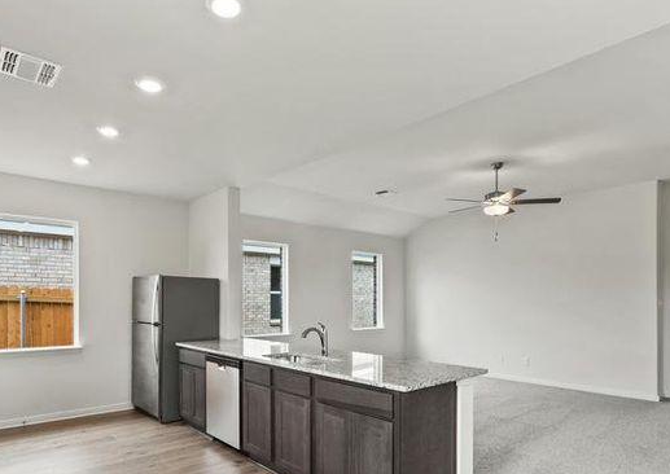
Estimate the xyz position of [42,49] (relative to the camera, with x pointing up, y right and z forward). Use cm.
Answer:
(95, -153, 245)

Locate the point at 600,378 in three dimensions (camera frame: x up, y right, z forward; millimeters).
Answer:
(-1996, 3650, 6274)

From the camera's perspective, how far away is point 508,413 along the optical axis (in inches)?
200

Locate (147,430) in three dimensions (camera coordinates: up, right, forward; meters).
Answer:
(-1.96, -1.89, 4.29)

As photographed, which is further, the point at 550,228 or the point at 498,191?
the point at 550,228

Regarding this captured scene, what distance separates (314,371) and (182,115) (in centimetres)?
201

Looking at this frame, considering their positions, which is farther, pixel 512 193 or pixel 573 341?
pixel 573 341

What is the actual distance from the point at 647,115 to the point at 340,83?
2668 mm

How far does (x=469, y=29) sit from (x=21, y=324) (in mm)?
4897

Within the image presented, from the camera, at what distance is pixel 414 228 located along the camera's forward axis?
29.1 ft

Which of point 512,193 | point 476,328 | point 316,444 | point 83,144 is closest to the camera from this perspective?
point 316,444

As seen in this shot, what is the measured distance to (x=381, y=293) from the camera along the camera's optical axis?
28.3 ft

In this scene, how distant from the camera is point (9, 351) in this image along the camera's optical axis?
14.5 feet

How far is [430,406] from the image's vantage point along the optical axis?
259cm

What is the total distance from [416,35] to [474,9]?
0.29 m

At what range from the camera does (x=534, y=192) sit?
6498 millimetres

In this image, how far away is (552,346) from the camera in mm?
6793

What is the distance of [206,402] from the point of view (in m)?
4.12

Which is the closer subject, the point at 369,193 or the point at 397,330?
the point at 369,193

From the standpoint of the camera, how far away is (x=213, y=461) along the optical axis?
11.5ft

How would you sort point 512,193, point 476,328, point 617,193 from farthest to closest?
point 476,328
point 617,193
point 512,193

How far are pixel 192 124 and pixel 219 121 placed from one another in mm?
226

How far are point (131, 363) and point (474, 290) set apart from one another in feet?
18.2
